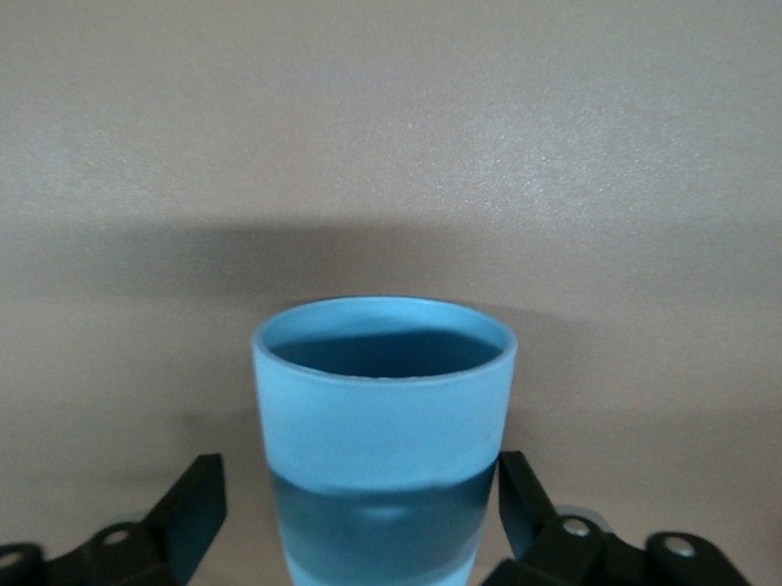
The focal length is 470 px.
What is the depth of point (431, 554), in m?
0.135
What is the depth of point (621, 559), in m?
0.101
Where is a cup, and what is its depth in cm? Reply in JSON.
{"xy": [385, 409], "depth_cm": 11.7}
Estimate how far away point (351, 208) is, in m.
0.175
